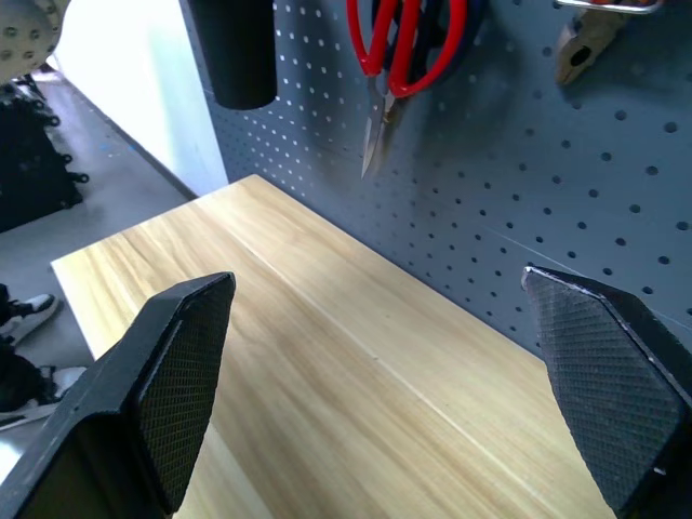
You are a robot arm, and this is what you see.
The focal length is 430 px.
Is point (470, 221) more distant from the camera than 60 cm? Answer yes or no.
no
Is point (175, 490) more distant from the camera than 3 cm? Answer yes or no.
yes
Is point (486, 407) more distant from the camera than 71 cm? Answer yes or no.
no
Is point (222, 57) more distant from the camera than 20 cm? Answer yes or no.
yes
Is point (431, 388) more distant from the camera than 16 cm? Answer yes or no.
yes
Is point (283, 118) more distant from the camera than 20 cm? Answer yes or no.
yes
